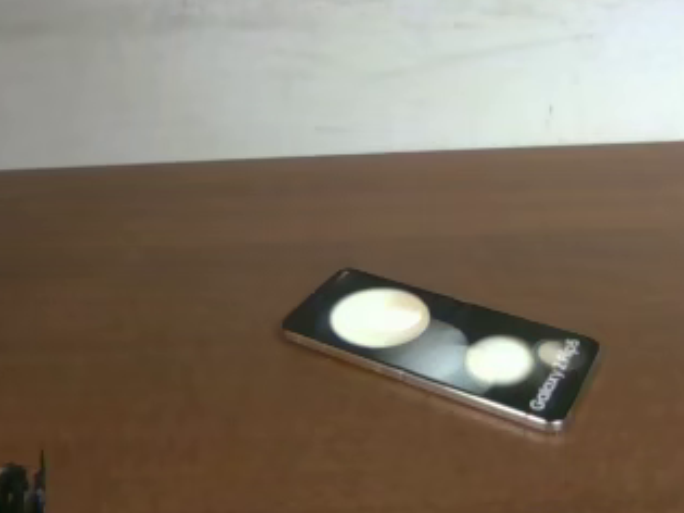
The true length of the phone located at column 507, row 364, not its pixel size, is 17 centimeters.
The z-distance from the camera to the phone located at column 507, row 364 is 36 centimeters.
